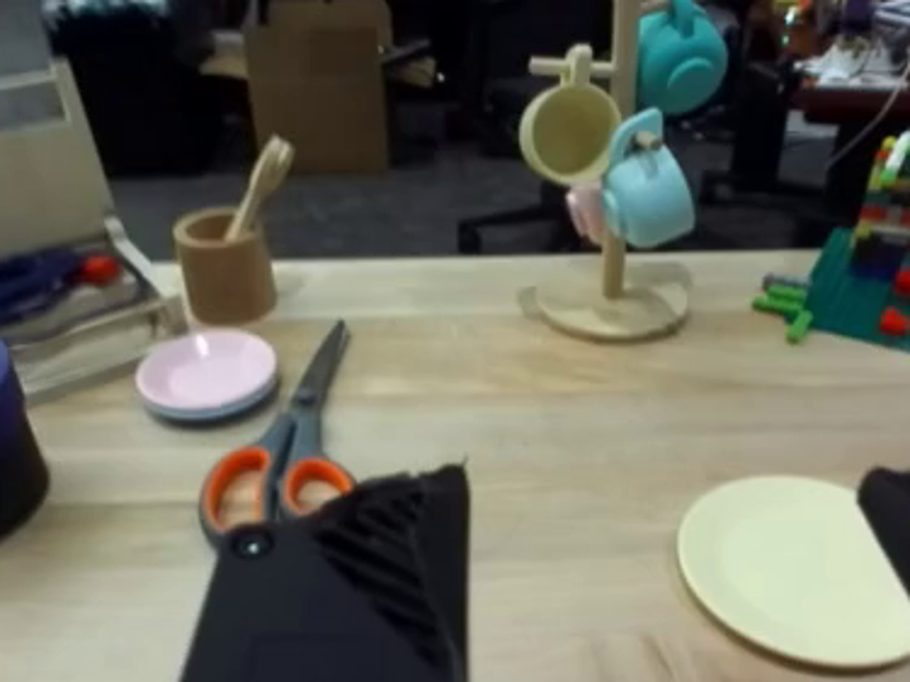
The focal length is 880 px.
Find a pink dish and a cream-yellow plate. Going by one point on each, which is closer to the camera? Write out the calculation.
Pink dish: pixel (207, 372), depth ≈ 52.3 cm
Cream-yellow plate: pixel (782, 561), depth ≈ 40.6 cm
Depths: 40.6 < 52.3
Closer to the camera: cream-yellow plate
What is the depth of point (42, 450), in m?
0.48
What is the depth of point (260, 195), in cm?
57.0
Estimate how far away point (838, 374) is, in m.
0.53
